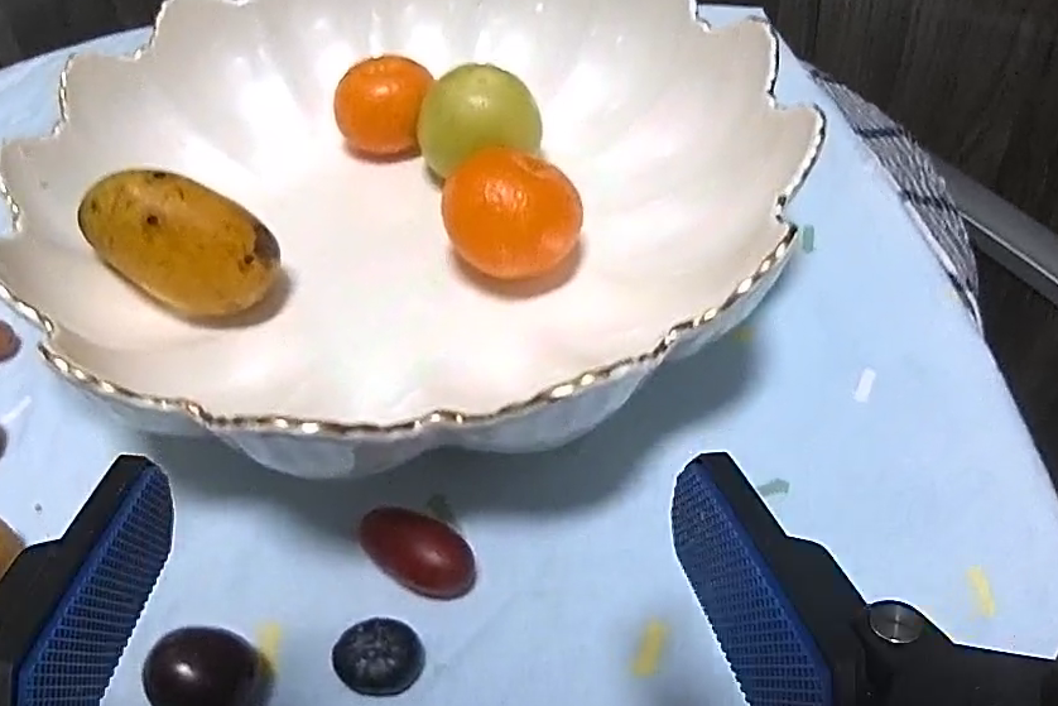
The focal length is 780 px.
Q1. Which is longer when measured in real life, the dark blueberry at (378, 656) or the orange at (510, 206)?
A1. the orange

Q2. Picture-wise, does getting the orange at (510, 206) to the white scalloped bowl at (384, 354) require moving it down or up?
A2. down

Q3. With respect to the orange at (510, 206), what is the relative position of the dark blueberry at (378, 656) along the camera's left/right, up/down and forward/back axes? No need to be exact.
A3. 4 cm to the left, 11 cm down and 7 cm back

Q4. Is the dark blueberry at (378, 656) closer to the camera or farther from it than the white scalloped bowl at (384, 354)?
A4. closer

